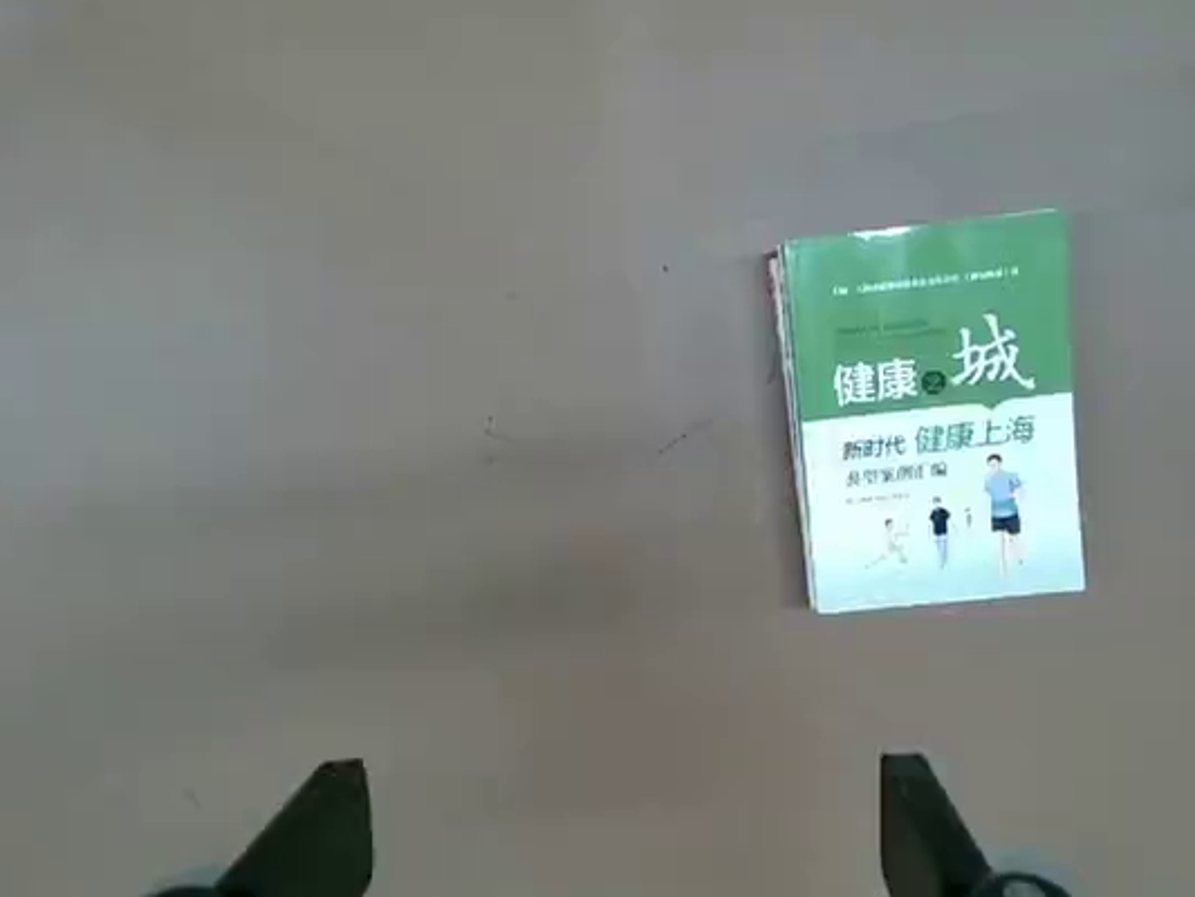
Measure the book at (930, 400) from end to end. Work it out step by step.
Real size: about 23.8 cm
Edge pixels: (915, 227), (949, 602)
Size in pixels = sqrt((949 - 915)^2 + (602 - 227)^2) = 377 px
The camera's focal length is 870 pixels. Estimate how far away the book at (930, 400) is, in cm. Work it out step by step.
Distance from the camera = focal length * real size / size in pixels = 870 * 23.8 / 377 = 54.9 cm
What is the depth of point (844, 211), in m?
0.570
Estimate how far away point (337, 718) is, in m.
0.623
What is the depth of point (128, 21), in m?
0.562
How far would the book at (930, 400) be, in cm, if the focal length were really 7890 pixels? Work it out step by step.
Distance from the camera = focal length * real size / size in pixels = 7890 * 23.8 / 377 = 498.1 cm
